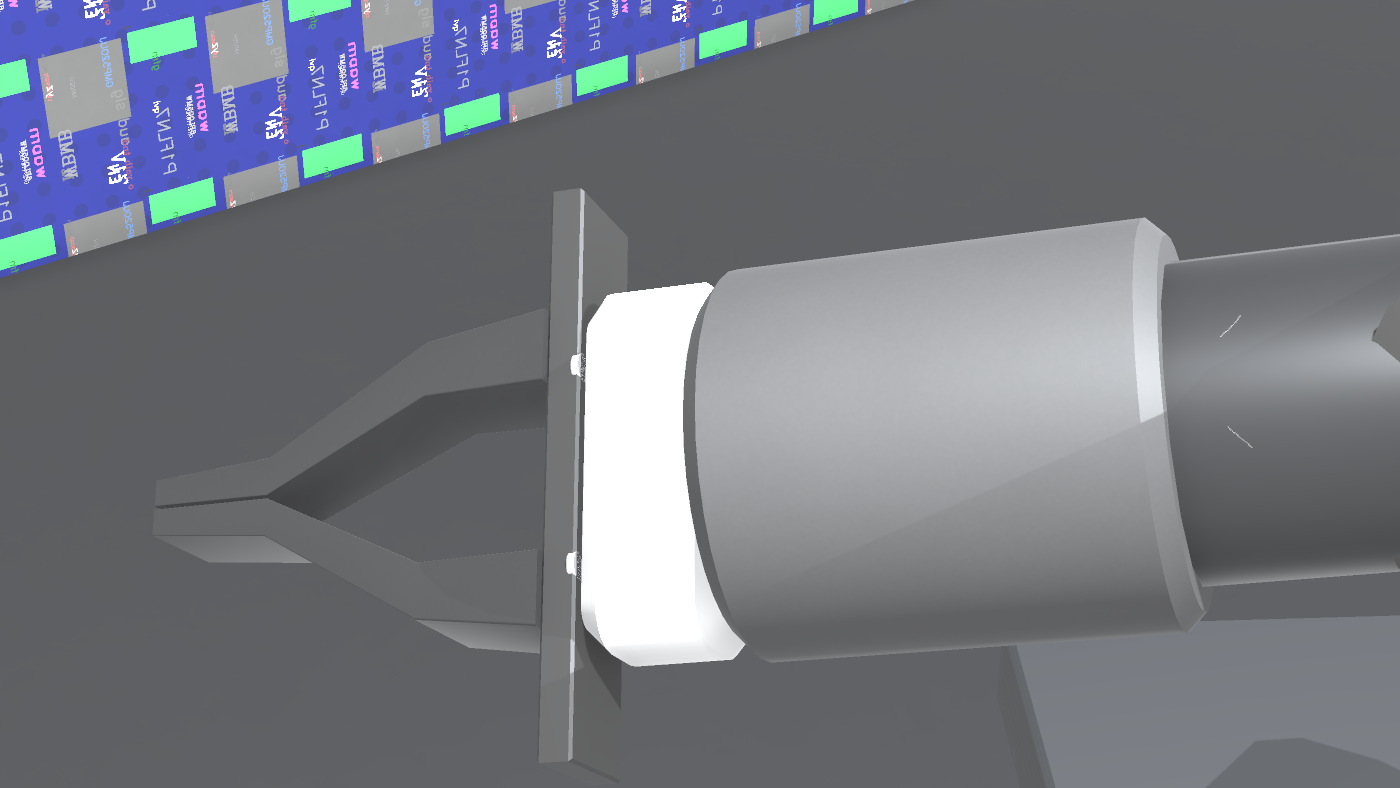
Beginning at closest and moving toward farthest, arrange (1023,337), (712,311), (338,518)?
1. (1023,337)
2. (712,311)
3. (338,518)

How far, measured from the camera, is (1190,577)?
338 millimetres

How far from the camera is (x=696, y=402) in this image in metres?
0.35

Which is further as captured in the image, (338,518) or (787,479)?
(338,518)

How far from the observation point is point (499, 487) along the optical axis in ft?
6.77

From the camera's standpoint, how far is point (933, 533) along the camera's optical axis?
0.34 m

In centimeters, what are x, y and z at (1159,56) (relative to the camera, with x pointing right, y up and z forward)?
(58.3, 42.8, 291.1)

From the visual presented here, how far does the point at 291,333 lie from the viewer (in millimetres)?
2299

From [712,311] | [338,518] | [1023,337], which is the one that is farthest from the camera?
[338,518]

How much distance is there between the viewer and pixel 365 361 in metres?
2.25

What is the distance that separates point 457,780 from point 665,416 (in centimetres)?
139.3

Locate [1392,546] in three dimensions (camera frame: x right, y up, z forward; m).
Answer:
(0.100, -0.022, 0.332)

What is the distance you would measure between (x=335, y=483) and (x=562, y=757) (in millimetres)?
72

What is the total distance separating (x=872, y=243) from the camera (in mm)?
2470

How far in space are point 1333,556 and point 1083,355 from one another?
4.8 centimetres

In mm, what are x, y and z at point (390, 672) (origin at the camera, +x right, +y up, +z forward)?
(-247, -223, 1834)

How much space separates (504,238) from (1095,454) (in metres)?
2.17

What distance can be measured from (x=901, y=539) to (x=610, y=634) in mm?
54

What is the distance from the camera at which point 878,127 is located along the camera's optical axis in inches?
107.26

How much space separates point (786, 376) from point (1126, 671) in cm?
33.5

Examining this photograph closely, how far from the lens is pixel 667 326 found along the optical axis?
37.6 cm

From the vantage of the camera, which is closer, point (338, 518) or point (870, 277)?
point (870, 277)

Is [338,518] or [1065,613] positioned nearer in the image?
[1065,613]
